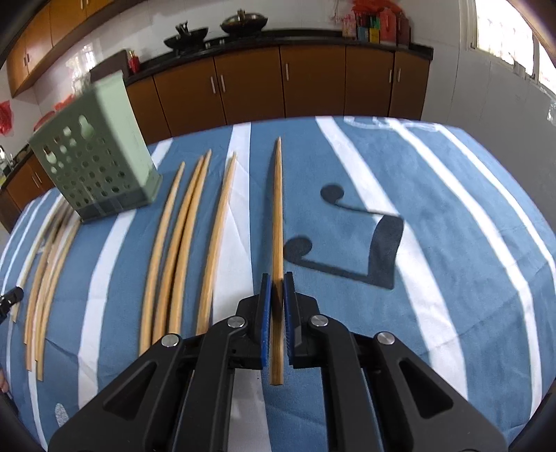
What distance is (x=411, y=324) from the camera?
10.9 cm

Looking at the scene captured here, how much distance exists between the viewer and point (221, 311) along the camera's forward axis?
12.8 centimetres

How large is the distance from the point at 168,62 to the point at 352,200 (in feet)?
4.439

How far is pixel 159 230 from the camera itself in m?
0.173

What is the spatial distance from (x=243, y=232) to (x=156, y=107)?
1.350 metres

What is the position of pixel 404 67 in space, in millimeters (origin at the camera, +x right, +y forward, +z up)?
(903, 1009, 1127)

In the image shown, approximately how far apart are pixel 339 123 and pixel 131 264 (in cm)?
33.3

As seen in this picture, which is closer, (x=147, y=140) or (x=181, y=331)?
(x=181, y=331)

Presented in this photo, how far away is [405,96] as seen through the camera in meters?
1.193

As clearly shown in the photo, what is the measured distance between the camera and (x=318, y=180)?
0.208 metres

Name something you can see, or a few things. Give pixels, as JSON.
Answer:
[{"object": "green perforated holder", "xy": [97, 163]}]

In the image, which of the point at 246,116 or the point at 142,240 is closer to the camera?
the point at 142,240

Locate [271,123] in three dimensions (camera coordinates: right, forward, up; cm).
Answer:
(-1.0, 31.0, 16.1)

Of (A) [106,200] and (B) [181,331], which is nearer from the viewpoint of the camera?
(B) [181,331]

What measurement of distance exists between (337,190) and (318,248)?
0.070m

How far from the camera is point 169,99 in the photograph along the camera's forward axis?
1.024 m

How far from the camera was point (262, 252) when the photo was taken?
15.8cm

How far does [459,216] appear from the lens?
0.537 feet
